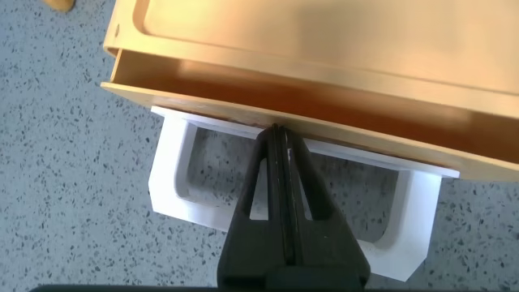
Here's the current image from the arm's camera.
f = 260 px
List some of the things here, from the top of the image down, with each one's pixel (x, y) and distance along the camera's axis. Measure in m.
1. wooden drawer box: [440, 116]; 0.127 m
2. white plastic frame: [405, 243]; 0.127 m

